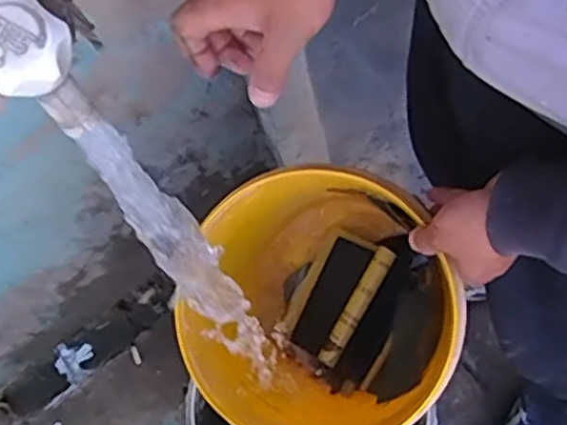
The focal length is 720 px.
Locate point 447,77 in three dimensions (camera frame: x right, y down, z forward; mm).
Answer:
(151, -124, 654)

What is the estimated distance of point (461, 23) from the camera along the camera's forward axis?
0.40 meters

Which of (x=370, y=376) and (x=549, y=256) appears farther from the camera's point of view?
(x=370, y=376)

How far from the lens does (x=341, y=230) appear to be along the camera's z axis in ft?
2.84

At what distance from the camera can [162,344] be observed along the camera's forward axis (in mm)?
1239

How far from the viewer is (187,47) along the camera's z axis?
50.5 centimetres

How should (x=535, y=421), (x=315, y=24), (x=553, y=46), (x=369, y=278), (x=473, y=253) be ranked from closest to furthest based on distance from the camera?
1. (x=553, y=46)
2. (x=315, y=24)
3. (x=473, y=253)
4. (x=369, y=278)
5. (x=535, y=421)

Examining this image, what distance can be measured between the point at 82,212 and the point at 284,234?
27.8 cm

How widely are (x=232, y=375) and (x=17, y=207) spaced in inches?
13.93

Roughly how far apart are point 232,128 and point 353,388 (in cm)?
44.0

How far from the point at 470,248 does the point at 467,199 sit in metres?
0.04

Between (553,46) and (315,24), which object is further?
(315,24)

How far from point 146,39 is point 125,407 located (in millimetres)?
677

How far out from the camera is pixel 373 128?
51.24 inches

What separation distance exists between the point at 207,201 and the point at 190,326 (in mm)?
487

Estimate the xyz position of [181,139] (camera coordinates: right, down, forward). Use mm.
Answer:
(-136, -98, 988)

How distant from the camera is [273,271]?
886 mm

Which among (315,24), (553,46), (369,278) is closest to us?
(553,46)

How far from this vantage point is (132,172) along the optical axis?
43.6 cm

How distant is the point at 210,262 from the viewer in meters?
0.51

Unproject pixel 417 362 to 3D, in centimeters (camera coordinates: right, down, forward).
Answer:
(14.5, 16.2, 75.7)

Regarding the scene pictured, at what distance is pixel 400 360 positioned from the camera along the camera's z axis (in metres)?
0.77

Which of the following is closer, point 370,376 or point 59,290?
point 370,376
